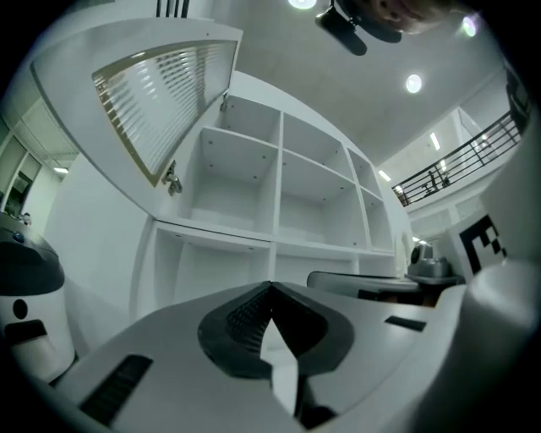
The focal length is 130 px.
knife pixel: Not in the image
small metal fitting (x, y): (173, 179)
